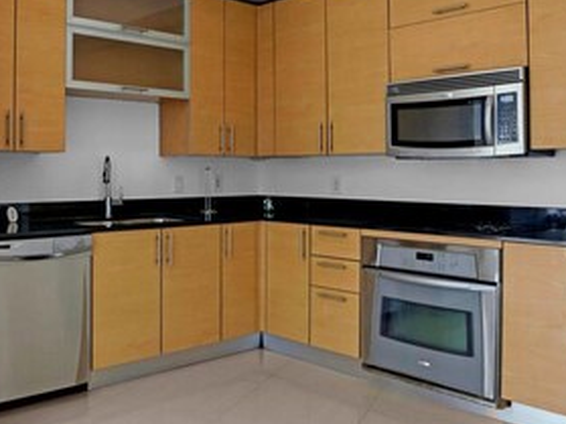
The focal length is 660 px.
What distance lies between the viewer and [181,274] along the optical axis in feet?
12.9

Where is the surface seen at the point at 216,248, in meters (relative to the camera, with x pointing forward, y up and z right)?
(4.12, -0.22, -0.43)

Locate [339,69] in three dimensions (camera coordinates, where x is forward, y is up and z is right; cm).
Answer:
(413, 88, 33)

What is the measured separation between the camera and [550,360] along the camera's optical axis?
126 inches

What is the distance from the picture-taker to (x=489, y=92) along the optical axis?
136 inches

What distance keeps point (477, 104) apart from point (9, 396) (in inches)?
108

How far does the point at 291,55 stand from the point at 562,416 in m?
2.56

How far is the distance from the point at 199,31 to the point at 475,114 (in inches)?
70.3

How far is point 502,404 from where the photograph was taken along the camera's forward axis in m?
3.39

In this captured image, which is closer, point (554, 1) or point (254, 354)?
point (554, 1)

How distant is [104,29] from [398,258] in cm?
207

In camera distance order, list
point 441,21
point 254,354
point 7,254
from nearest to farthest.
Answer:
point 7,254
point 441,21
point 254,354

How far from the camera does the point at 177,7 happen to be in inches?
162

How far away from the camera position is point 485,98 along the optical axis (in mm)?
3461

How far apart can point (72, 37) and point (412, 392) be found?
2.66 metres

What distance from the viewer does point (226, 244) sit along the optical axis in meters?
4.18

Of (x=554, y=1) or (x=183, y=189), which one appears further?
(x=183, y=189)

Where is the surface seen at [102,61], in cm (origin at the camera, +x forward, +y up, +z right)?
(368, 87, -104)

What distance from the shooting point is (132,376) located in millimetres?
3740

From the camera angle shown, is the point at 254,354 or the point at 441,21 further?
the point at 254,354

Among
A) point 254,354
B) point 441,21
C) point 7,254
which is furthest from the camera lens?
point 254,354

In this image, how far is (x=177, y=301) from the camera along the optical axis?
3.90 meters

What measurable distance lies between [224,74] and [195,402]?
2.13 metres
